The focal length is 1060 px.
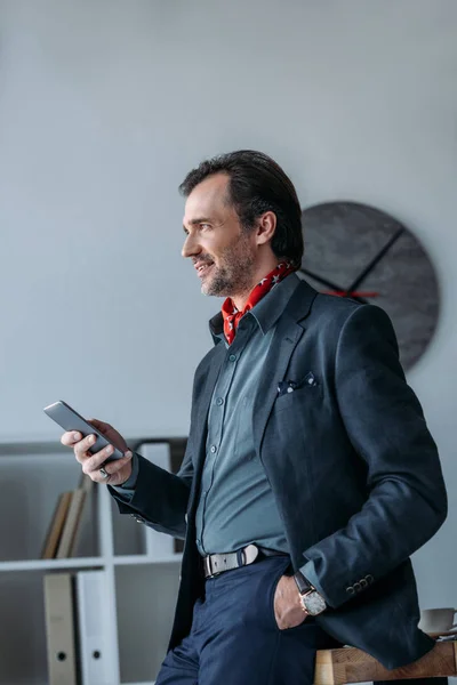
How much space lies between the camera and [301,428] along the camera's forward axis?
1.78m

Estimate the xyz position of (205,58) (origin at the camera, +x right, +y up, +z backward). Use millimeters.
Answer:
(-86, 1042, -3883)

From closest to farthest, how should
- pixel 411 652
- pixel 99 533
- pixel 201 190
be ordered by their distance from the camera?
pixel 411 652 → pixel 201 190 → pixel 99 533

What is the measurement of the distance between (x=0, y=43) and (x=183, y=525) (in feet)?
7.58

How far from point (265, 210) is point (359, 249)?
168 centimetres

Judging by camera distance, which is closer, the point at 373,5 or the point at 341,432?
the point at 341,432

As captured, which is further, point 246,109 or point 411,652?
point 246,109

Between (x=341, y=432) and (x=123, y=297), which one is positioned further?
(x=123, y=297)

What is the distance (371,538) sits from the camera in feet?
5.46

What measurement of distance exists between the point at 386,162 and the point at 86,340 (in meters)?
1.28

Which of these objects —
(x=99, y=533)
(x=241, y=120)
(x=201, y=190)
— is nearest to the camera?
(x=201, y=190)

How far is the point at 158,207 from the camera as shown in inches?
149

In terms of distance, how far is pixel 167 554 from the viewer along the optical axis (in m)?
3.21

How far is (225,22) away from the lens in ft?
12.9

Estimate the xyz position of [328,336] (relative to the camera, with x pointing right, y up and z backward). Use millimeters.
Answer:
(174, 11, -1844)

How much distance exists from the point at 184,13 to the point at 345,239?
3.39 feet

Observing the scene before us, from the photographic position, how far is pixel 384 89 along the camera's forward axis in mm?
3922

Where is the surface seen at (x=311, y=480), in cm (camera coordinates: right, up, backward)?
(14, -23, -175)

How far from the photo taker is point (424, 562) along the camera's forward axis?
3635 millimetres

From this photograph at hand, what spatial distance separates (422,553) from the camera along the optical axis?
12.0 ft

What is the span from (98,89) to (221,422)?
217 cm

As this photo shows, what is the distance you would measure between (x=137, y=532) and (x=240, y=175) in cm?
174

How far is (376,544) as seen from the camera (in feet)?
5.45
